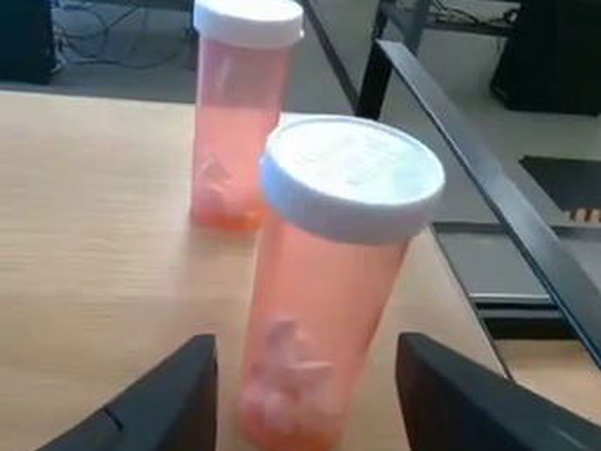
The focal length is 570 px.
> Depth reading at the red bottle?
The depth is 0.09 meters.
